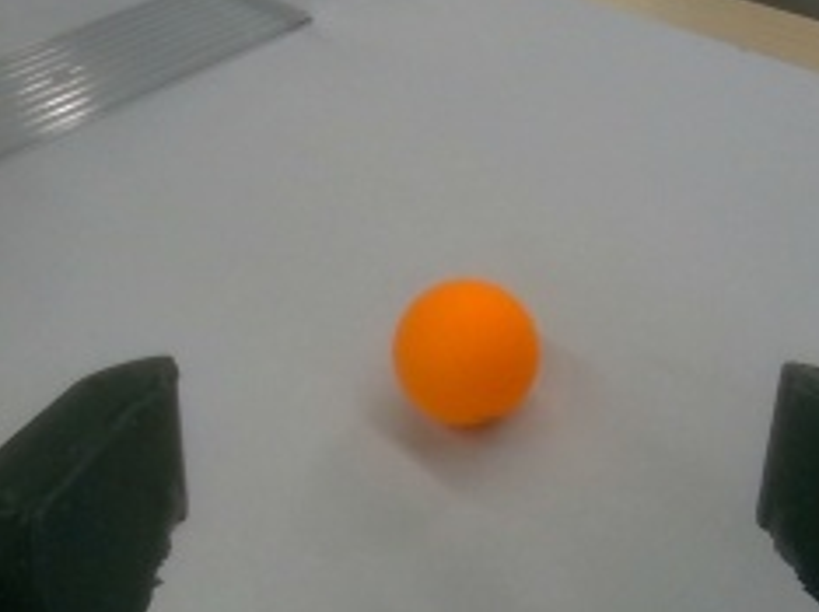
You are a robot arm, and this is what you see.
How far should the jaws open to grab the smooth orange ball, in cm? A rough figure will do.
4 cm wide.
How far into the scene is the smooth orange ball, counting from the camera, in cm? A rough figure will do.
Looks like 20 cm.
